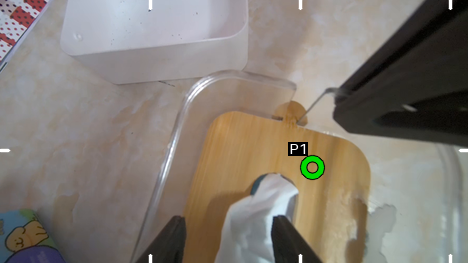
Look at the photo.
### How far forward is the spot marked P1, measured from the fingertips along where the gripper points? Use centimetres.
2.8cm

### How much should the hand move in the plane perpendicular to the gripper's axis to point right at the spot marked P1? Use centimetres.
right: 5.5cm, up: 1.5cm

